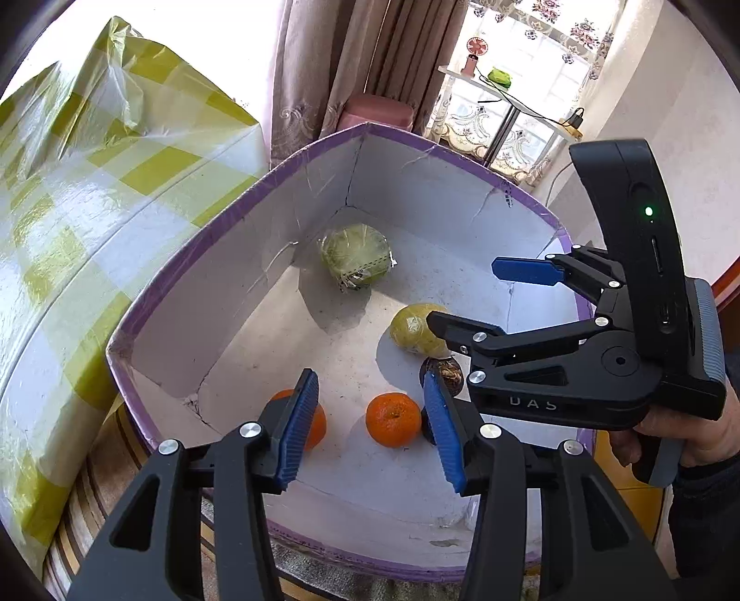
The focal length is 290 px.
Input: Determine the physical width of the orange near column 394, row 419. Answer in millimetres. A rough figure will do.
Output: About 40 millimetres.
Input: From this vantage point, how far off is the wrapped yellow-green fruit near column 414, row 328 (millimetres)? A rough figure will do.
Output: About 231 millimetres.
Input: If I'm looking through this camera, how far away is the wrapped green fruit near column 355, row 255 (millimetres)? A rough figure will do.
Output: About 252 millimetres.
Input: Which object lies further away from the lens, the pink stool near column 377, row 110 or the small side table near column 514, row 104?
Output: The pink stool.
